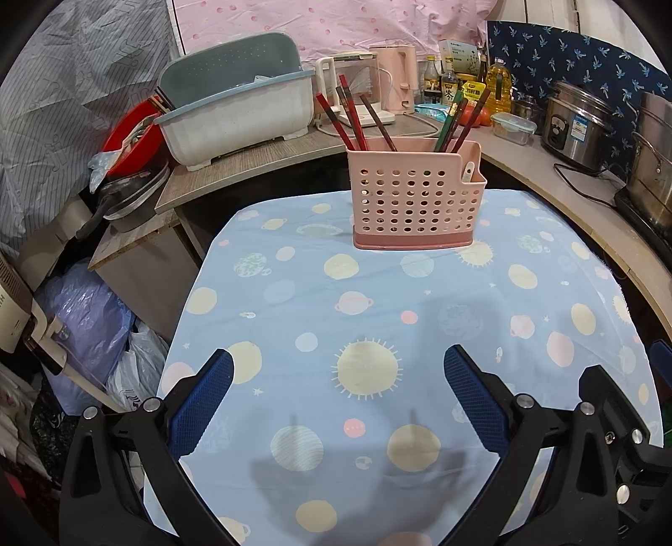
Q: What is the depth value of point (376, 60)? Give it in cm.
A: 53.0 cm.
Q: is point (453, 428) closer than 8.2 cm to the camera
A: No.
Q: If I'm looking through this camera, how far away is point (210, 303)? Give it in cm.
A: 32.2 cm.
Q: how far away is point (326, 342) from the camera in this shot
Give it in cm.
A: 26.9 cm.
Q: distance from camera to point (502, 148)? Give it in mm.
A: 555 mm.
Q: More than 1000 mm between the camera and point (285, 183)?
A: No.
